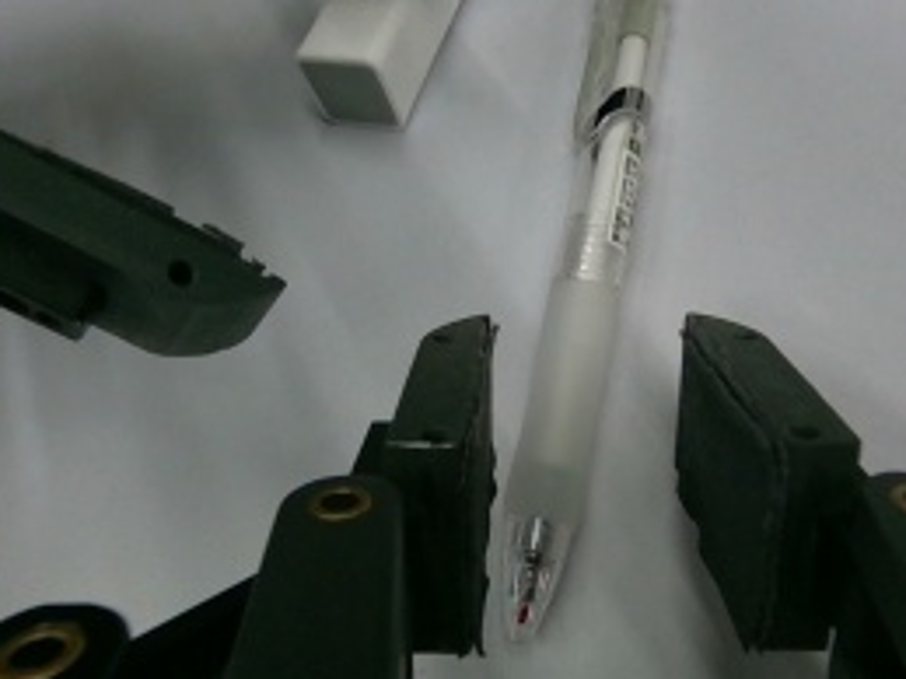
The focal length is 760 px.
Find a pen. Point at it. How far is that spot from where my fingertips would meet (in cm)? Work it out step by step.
Where the fingertips would meet: pixel (583, 372), depth ≈ 11.2 cm
Pen: pixel (631, 19), depth ≈ 15.3 cm
Ahead = object depth − fingertip depth = 15.3 − 11.2 = 4.1 cm
Right of the fingertips ≈ 1.3 cm
Down from the fingertips ≈ -6.9 cm
Straight-line distance = √(ahead² + right² + down²) = √(4.1² + 1.3² + (-6.9)²) = 8.1 cm
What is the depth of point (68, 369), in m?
0.147
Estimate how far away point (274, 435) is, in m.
0.131
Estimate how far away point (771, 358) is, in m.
0.085
